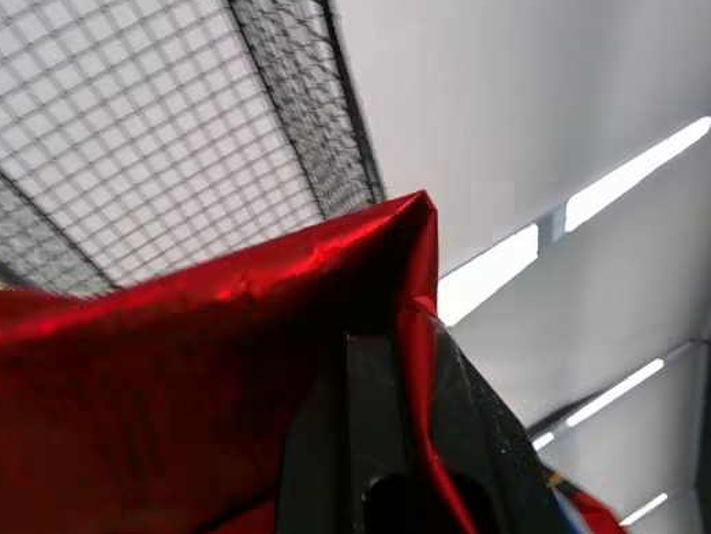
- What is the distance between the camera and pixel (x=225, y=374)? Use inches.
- Roughly 3.3 in.
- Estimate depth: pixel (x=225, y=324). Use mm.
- Roughly 77 mm.
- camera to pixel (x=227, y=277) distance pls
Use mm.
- Roughly 76 mm.
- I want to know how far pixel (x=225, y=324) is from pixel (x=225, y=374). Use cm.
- Roughly 1.1 cm.
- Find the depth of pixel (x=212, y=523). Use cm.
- Roughly 10.7 cm.
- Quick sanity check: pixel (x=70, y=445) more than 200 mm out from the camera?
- No.
